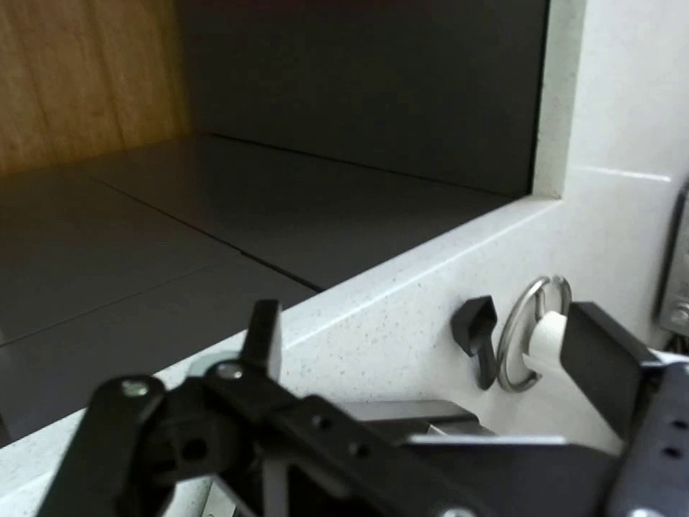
delta depth the spot at (674, 261) vs the spot at (372, 207)? (in metres) Roughly is fine. Tell me briefly.
Answer: Estimated 0.21 meters.
